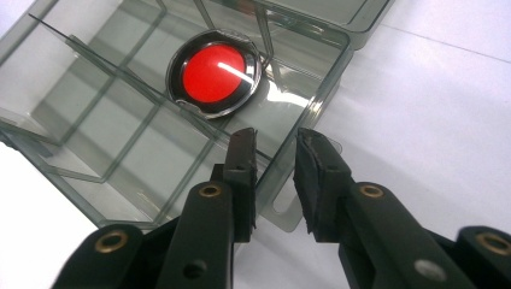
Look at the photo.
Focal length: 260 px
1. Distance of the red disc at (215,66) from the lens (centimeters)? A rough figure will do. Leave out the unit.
16
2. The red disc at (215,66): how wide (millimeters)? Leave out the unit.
39
